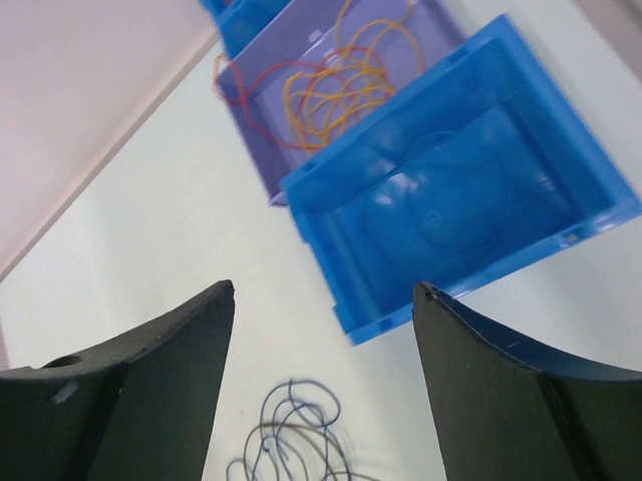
Ranking the spot at pixel (64,135) and the spot at pixel (101,406) by distance from the camera, which comes out farther? -> the spot at pixel (64,135)
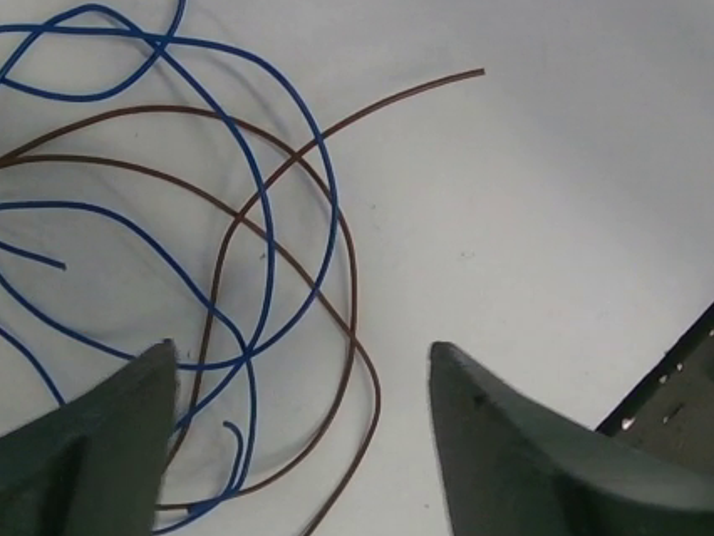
Ranking the spot at pixel (22,97) and the spot at pixel (206,531) by distance from the camera, which comes out farther? -> the spot at pixel (206,531)
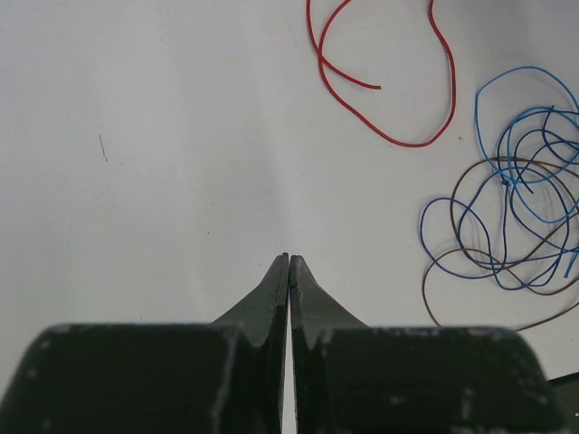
Ranking the spot at pixel (296,288) and the spot at pixel (186,32) by distance from the camera, which comes out farther? -> the spot at pixel (186,32)
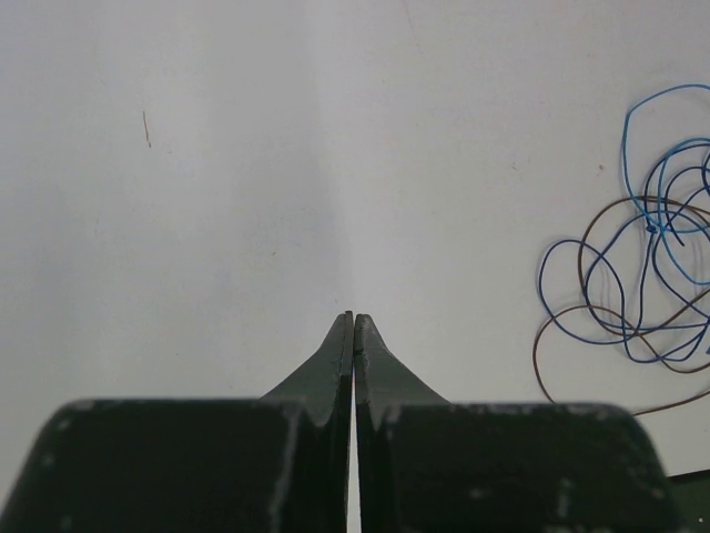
Ranking the spot at pixel (92,452) and the spot at pixel (591,240) by distance from the camera, which comes out farther? -> the spot at pixel (591,240)
